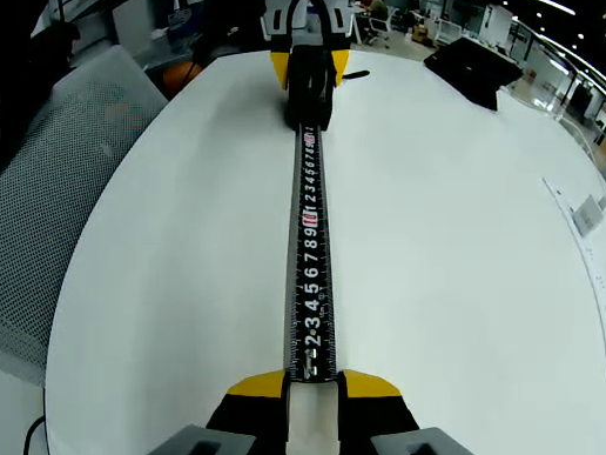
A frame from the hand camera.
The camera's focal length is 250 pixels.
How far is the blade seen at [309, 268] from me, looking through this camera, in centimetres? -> The depth is 14.7 centimetres.
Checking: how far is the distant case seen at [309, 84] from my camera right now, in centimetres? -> It's 21.2 centimetres away.
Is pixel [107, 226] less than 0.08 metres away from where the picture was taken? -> nope
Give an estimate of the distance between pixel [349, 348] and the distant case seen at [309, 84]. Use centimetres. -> The distance is about 22.6 centimetres.
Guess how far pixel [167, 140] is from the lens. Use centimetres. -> Roughly 25.9 centimetres from the viewpoint.
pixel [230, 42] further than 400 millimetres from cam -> yep
